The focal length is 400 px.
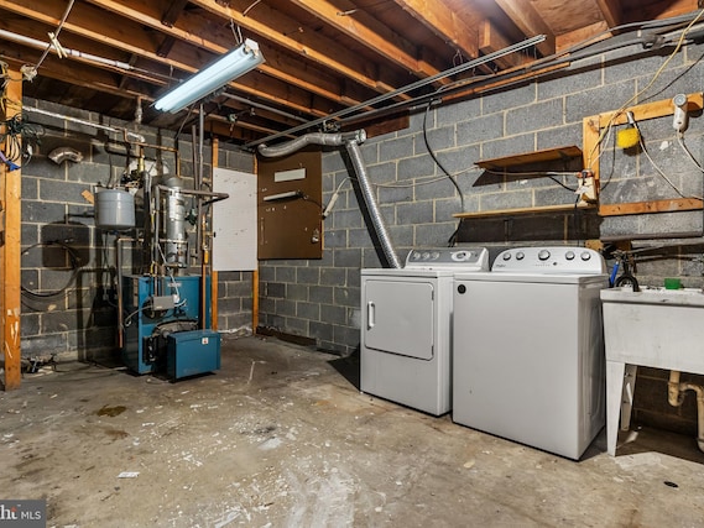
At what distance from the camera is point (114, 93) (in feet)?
10.9

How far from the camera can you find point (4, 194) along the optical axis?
285 cm

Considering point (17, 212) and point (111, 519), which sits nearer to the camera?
point (111, 519)

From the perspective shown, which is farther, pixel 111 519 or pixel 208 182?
pixel 208 182

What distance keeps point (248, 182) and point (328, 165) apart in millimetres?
1218

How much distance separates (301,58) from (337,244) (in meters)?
1.72

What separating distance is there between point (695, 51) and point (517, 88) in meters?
0.98

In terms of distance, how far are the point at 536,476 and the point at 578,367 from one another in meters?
0.54

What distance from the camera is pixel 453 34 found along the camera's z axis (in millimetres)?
2538

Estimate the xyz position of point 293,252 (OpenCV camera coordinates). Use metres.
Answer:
(-0.66, -0.13, 4.49)

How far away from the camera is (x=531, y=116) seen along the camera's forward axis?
9.10 ft

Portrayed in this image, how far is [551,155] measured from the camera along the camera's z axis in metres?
2.54

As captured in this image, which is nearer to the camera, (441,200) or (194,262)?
(441,200)

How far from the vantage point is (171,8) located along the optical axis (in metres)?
2.40

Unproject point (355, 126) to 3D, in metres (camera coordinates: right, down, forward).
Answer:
(0.04, -1.38, 3.97)

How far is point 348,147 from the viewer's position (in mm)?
3757

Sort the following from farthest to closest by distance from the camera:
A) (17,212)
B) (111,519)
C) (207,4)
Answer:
(17,212)
(207,4)
(111,519)

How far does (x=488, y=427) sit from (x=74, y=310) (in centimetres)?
361

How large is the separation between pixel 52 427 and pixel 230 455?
1.14 meters

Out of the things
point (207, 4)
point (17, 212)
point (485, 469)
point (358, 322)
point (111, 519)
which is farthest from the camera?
point (358, 322)

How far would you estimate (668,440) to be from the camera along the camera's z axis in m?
2.13

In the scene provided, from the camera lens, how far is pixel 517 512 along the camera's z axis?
1536 mm

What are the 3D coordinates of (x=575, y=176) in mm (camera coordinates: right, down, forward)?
(1438, -564, 2527)
